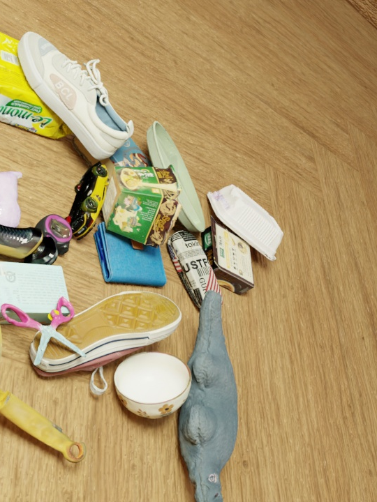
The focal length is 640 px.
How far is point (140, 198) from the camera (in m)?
1.018
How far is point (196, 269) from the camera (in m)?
1.155
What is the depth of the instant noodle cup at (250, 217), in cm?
134.5
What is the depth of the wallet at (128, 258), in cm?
110.0
